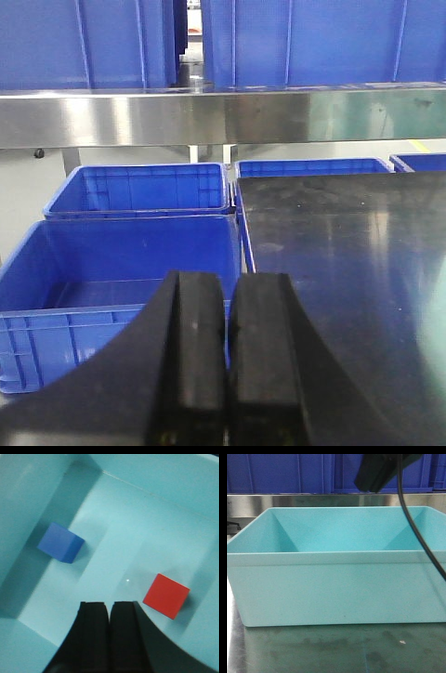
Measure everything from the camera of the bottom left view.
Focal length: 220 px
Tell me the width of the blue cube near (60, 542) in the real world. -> 0.048m
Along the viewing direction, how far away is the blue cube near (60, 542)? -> 0.272m
